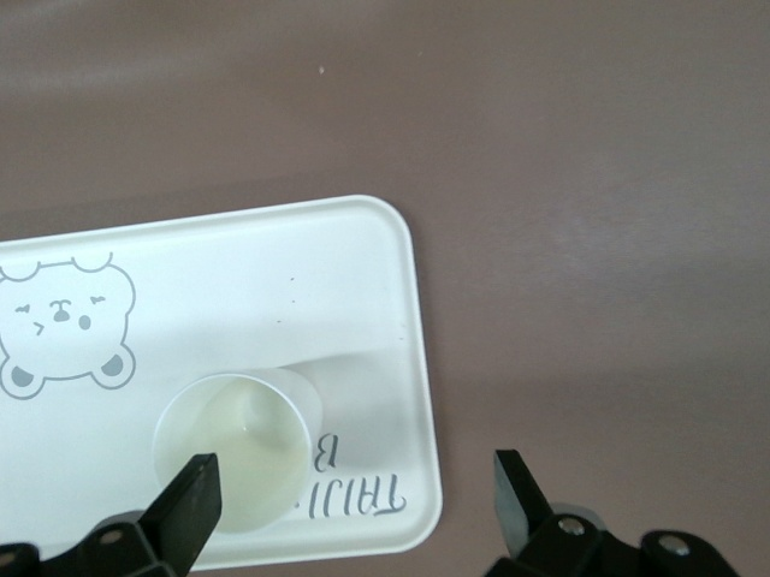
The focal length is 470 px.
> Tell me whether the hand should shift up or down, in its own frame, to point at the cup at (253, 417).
Down
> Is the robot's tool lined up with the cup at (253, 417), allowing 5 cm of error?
No
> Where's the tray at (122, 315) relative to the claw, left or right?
Left
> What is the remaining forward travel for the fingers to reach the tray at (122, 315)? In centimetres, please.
14.5 cm
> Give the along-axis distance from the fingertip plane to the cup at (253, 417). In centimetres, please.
13.1 cm
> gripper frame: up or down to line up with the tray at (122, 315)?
Up
